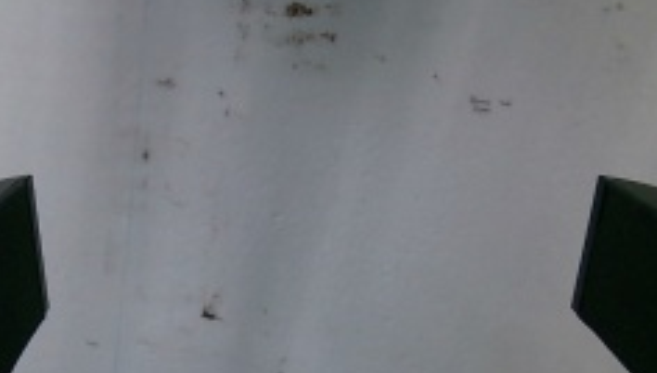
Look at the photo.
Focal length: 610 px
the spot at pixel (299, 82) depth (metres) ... 0.243
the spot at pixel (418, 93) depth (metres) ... 0.245
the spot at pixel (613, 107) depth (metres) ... 0.248
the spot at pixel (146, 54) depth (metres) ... 0.239
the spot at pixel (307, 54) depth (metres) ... 0.240
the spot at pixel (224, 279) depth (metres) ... 0.262
